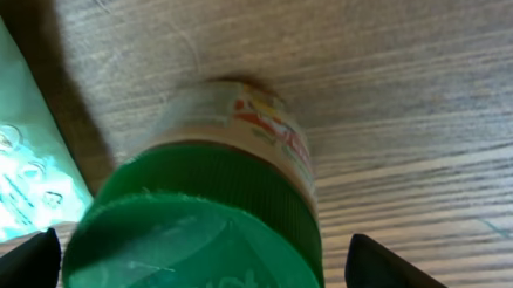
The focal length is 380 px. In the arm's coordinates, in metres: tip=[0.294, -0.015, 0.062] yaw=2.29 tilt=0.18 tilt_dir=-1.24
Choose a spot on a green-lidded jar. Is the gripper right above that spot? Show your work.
Green-lidded jar: pixel (271, 138)
Going straight down, the gripper lands at: (201, 251)
Offset right in the image ≈ 0.016 m
Offset up in the image ≈ 0.019 m
Image right, in the arm's axes = (cos(yaw), sin(yaw)) = (cos(2.29), sin(2.29)) = (-0.659, 0.752)
Image up, in the arm's axes = (-sin(yaw), cos(yaw)) = (-0.752, -0.659)
Move = offset right · image right + offset up · image up = 0.016 · (-0.659, 0.752) + 0.019 · (-0.752, -0.659) = (-0.025, 0.000) m
Target = tip + move = (0.294, -0.015) + (-0.025, 0.000) = (0.269, -0.015) m
Distance to move = √((-0.025)² + 0.000²) = 0.025 m
Lined up (within 0.02 m)? 0.025 ≥ 0.02, so no
